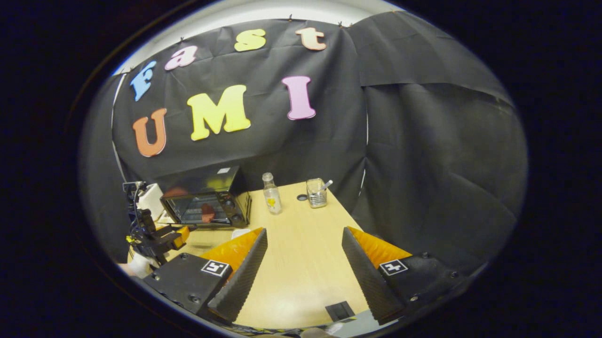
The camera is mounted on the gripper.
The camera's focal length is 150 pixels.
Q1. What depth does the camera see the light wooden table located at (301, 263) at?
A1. The estimated depth of the light wooden table located at (301, 263) from the camera is 362 millimetres.

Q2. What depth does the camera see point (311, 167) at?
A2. The estimated depth of point (311, 167) from the camera is 886 millimetres.

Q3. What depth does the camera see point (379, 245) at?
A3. The estimated depth of point (379, 245) from the camera is 95 millimetres.

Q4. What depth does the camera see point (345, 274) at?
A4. The estimated depth of point (345, 274) from the camera is 302 millimetres.

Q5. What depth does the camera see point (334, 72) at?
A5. The estimated depth of point (334, 72) from the camera is 672 millimetres.

